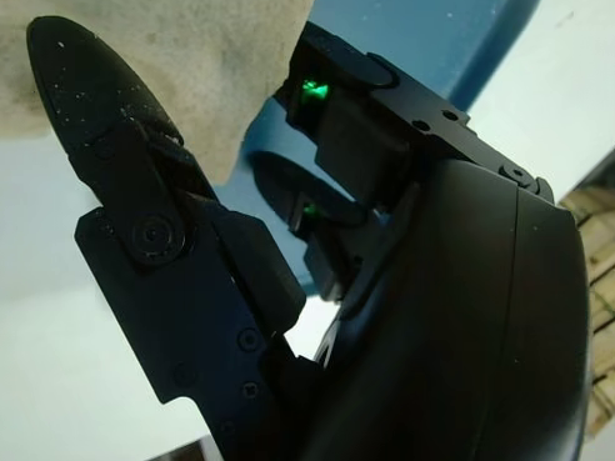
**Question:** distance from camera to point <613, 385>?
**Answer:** 261.9 cm.

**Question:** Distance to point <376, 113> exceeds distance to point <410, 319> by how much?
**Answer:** 4.4 cm.

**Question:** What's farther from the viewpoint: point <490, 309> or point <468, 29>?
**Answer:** Point <468, 29>.

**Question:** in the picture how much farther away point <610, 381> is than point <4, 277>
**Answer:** 245.6 cm.

